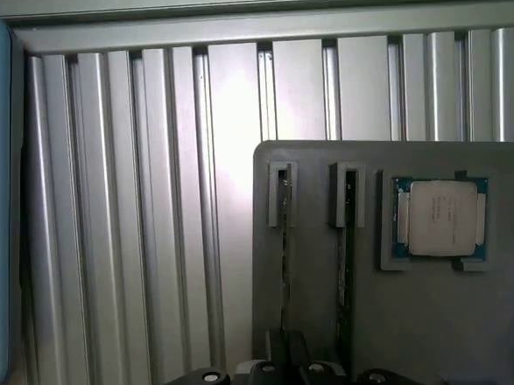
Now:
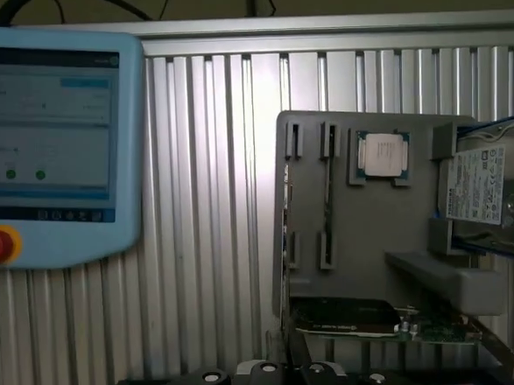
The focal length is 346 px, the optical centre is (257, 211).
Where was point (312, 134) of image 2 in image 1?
[314, 181]
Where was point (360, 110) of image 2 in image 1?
[397, 137]
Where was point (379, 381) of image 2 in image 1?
on the gripper
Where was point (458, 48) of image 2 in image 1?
out of view
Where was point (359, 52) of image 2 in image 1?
[394, 36]
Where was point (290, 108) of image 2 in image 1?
[276, 132]
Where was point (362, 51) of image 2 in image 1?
[400, 34]
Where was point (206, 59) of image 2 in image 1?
[132, 56]
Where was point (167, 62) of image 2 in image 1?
[69, 62]
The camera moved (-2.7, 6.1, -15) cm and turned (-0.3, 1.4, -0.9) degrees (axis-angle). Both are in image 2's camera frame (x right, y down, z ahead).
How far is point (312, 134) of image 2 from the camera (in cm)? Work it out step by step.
Match in image 1: (314, 181)
Lens distortion: small
Without the rotation = (314, 181) rotated by (0.3, -1.4, 0.9) degrees = (306, 180)
Parallax in y = 180 - 134 = 46 px
Pixels from centre = 180 - 211 = -31 px
Depth = (focal length · move down - pixels from centre · move ahead) / parallax = (346 · 6.1 - (-31) · (-15)) / 46 = (2110.6 - 465) / 46 = 1645.6 / 46 = 35.8 cm
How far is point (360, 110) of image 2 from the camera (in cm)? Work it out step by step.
Match in image 1: (397, 137)
Lens distortion: small
Without the rotation = (397, 137) rotated by (0.3, -1.4, 0.9) degrees = (389, 138)
Parallax in x = 389 - 360 = 29 px
Pixels from centre = 389 - 257 = 132 px
Depth = (focal length · move right - pixels from centre · move ahead) / parallax = (346 · (-2.7) - 132 · (-15)) / 29 = (-934.2 - (-1980)) / 29 = 1045.8 / 29 = 36.1 cm
